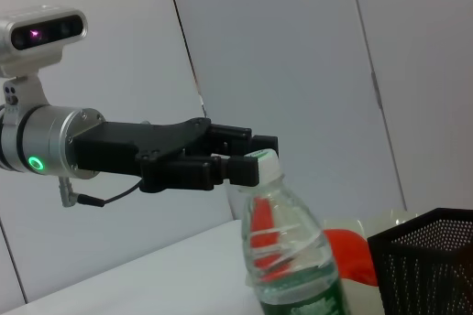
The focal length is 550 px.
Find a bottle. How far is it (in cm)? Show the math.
Pixel: (290, 262)
Edges: (253, 285), (334, 260)
Span in pixels = sqrt((334 - 253)^2 + (285 - 260)^2) = 85 px
Physical span: about 5.8 cm
Distance = focal length * physical span / span in pixels = 550 * 5.8 / 85 = 37.5 cm
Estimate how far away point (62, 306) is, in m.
0.829
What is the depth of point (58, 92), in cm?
92.5
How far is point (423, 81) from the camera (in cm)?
63.7
